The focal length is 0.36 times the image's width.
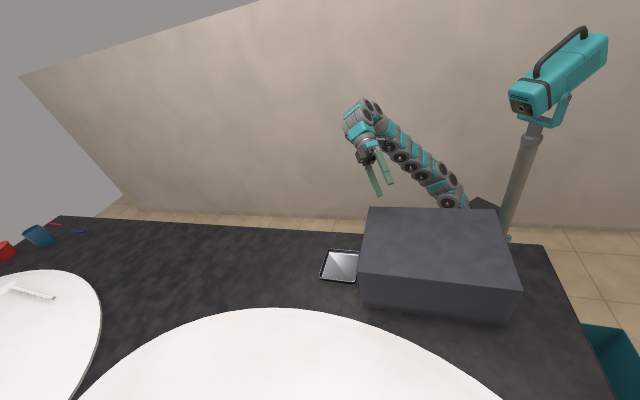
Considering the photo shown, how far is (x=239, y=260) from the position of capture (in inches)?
39.87

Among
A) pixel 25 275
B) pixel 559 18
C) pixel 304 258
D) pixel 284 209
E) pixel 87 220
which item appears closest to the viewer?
pixel 304 258

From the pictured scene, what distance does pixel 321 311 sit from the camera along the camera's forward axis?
2.523ft

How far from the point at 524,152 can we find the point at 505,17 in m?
0.68

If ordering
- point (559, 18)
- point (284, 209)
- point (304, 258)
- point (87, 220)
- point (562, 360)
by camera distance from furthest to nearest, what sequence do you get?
point (284, 209) → point (87, 220) → point (559, 18) → point (304, 258) → point (562, 360)

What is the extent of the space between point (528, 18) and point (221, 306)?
171.6 cm

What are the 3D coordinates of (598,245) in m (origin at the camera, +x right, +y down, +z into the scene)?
(1.731, 0.283, 1.528)

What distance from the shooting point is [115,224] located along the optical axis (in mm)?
1452

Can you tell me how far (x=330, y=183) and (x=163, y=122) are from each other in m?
1.47

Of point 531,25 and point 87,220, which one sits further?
point 87,220

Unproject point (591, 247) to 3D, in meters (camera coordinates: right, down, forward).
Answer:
(1.687, 0.295, 1.528)

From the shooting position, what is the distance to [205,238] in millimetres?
1171

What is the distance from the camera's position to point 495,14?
1.09 meters

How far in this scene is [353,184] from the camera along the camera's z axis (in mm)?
1912

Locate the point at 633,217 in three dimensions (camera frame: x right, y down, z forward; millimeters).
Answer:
(1899, 106, 1490)

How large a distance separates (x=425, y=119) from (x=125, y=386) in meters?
1.72

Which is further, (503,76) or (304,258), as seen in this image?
(503,76)

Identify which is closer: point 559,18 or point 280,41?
point 559,18

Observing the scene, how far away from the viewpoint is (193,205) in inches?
106.60

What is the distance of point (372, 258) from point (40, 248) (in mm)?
1924

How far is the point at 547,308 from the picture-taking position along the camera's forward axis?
643 mm

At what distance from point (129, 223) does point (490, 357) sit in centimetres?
174.7

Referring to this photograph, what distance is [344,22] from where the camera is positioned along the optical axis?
1.26 m
